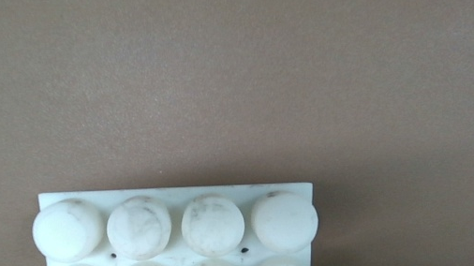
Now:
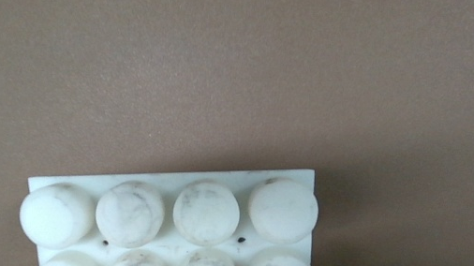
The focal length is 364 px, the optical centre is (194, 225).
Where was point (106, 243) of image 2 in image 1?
[114, 255]
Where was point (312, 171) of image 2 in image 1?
[310, 184]
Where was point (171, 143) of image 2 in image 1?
[177, 157]
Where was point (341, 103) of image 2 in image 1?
[339, 117]
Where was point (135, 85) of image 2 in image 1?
[141, 101]
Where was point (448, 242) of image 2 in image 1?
[439, 247]
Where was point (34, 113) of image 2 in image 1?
[40, 128]
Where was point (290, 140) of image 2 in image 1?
[292, 152]
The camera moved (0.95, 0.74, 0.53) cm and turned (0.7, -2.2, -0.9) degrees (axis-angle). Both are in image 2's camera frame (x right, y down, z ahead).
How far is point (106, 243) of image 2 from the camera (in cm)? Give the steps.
In image 1: (114, 255)
Lens distortion: small
With the camera's turn undone = (114, 255) rotated by (-0.7, 2.2, 0.9) degrees = (128, 258)
Disparity in x = 128 − 106 = 22 px
Pixels from centre = 128 − 194 = -66 px
Depth = (focal length × move right − pixels from centre × move ahead) / disparity = (364 × 0.95 − (-66) × 0.53) / 22 = (345.8 − (-34.98)) / 22 = 380.78 / 22 = 17.3 cm
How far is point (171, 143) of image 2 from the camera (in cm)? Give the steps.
In image 1: (177, 157)
Lens distortion: small
With the camera's turn undone = (177, 157) rotated by (-0.7, 2.2, 0.9) degrees = (192, 162)
Disparity in x = 192 − 171 = 21 px
Pixels from centre = 192 − 194 = -2 px
Depth = (focal length × move right − pixels from centre × move ahead) / disparity = (364 × 0.95 − (-2) × 0.53) / 21 = (345.8 − (-1.06)) / 21 = 346.86 / 21 = 16.5 cm
